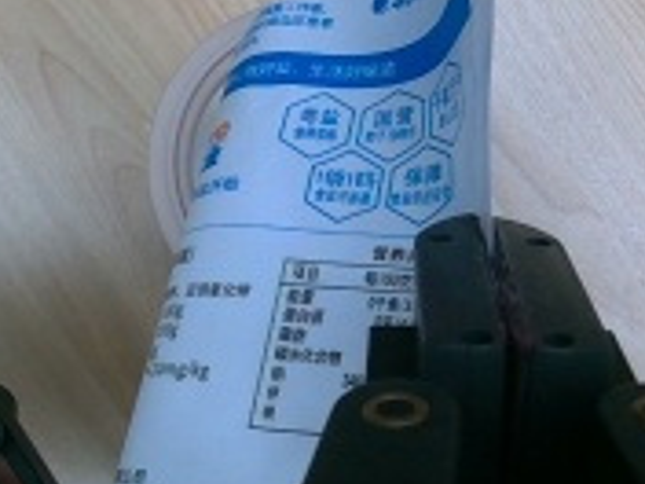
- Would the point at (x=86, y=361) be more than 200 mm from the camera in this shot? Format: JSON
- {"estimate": true}
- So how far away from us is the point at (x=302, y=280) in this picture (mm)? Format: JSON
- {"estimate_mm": 126}
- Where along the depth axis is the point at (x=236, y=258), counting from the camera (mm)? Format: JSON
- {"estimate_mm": 131}
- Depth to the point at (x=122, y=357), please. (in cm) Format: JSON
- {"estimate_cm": 27.5}
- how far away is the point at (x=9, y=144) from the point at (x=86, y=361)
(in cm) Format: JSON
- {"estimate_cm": 7.6}
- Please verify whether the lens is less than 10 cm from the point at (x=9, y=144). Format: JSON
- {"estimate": false}
